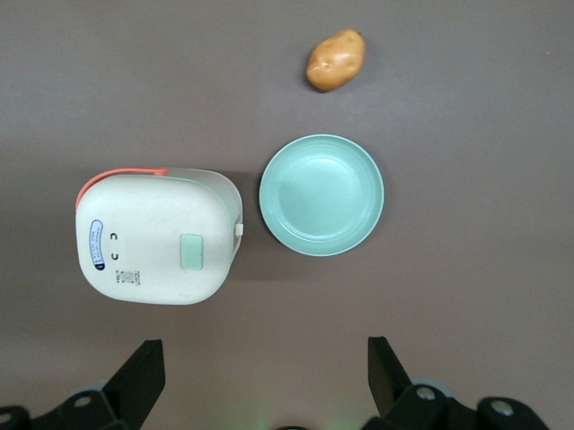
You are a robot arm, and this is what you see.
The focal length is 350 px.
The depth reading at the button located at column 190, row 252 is 411 millimetres.
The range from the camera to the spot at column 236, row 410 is 678 millimetres.
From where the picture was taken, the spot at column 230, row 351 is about 649 millimetres away.
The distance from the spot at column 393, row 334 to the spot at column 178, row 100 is 553 millimetres.
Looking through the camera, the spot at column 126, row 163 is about 577 millimetres away.
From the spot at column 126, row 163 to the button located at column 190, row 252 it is 263 millimetres.
